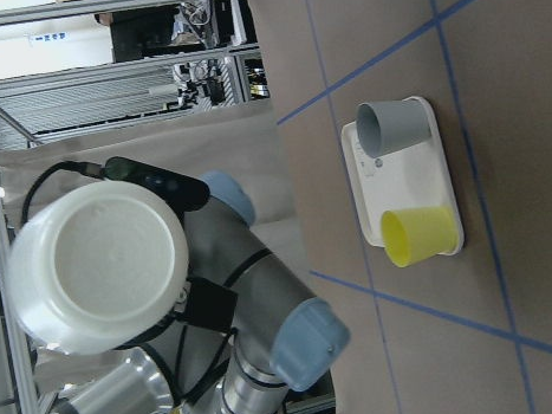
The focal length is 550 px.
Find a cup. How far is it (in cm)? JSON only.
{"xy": [422, 232], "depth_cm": 69.5}
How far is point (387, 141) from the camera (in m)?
0.71
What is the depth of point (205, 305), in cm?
40.8
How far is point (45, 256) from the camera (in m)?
0.30
